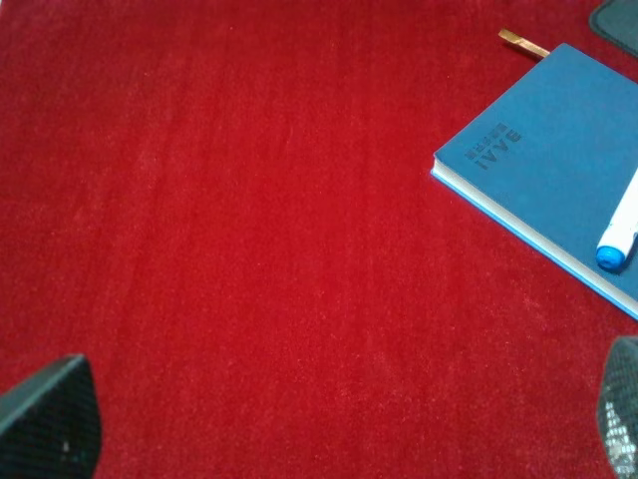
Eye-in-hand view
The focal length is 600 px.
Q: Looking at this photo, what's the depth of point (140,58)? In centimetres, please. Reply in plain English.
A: I'd estimate 48.2 centimetres.
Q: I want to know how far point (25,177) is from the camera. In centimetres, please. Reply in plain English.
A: Close to 42.5 centimetres.
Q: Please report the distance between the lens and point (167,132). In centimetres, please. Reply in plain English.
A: About 44.3 centimetres from the camera.
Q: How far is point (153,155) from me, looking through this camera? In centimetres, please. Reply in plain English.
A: 43.2 centimetres or so.
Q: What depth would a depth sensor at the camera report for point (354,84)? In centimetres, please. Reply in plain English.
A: Somewhere near 46.2 centimetres.
